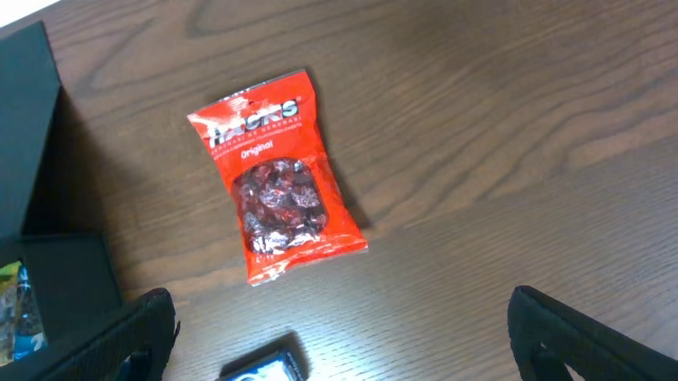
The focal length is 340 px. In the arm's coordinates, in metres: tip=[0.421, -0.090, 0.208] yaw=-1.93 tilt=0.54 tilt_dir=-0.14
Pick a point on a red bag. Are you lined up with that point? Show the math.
Red bag: at (274, 174)
Spot straight below the gripper: (368, 250)
Error right in the picture ~ -0.078 m
Error up in the picture ~ 0.067 m
Picture right, in the arm's axes = (cos(yaw), sin(yaw)) = (cos(-1.93), sin(-1.93)) = (-0.352, -0.936)
Picture up, in the arm's axes = (-sin(yaw), cos(yaw)) = (0.936, -0.352)
Move = error right * picture right + error up * picture up = -0.078 * (-0.352, -0.936) + 0.067 * (0.936, -0.352) = (0.090, 0.049) m
New position = tip + move = (0.421, -0.090) + (0.090, 0.049) = (0.511, -0.041) m
Length of the move = sqrt(0.090**2 + 0.049**2) = 0.102 m
Lined up (within 0.02 m)? 0.102 >= 0.02, so no
